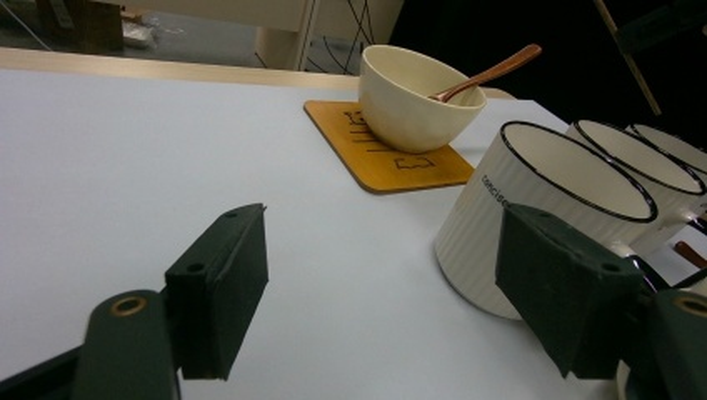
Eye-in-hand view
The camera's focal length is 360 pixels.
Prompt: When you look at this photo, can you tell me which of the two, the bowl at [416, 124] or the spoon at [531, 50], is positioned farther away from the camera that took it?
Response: The spoon.

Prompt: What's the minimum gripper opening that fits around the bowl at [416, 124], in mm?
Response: 99 millimetres.

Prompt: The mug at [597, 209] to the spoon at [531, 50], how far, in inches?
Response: 9.7 inches.

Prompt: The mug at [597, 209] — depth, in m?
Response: 0.164 metres.

